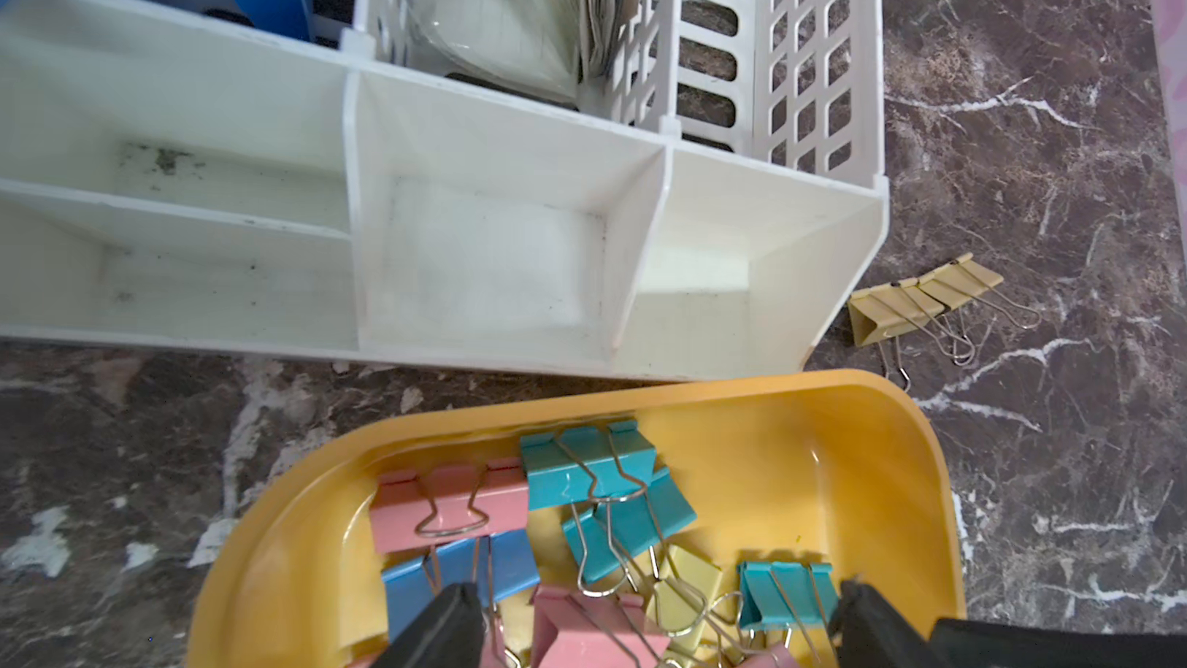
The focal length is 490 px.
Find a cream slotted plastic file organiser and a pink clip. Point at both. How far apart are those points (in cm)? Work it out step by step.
Cream slotted plastic file organiser: pixel (233, 188), depth ≈ 16.6 cm
Pink clip: pixel (584, 629), depth ≈ 17.0 cm
Gap across the image ≈ 18.5 cm
Depth gap = 17.0 − 16.6 = 0.4 cm
Straight-line distance = √(gap across the image² + depth gap²) = √(18.5² + 0.4²) = 18.5 cm
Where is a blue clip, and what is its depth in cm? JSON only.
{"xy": [808, 586], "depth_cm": 23.2}
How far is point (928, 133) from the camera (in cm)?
31.0
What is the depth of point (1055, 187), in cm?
35.3
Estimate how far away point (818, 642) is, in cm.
23.9
